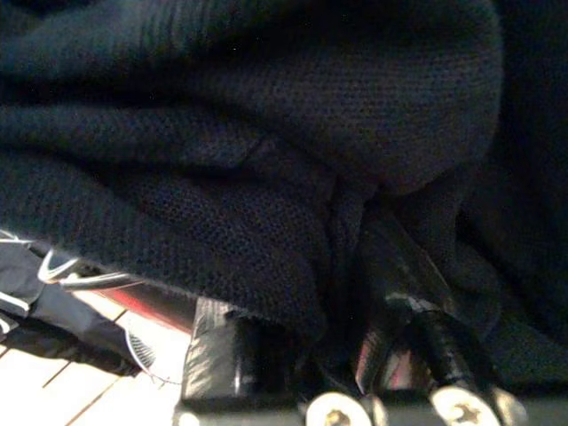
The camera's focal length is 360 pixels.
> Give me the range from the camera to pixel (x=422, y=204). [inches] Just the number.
3.0
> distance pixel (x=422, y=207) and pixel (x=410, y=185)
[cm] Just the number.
1.4
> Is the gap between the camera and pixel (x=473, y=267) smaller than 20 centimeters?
Yes
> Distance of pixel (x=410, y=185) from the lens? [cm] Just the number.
6.4
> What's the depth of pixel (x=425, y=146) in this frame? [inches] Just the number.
2.3
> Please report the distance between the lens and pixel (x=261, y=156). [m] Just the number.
0.054
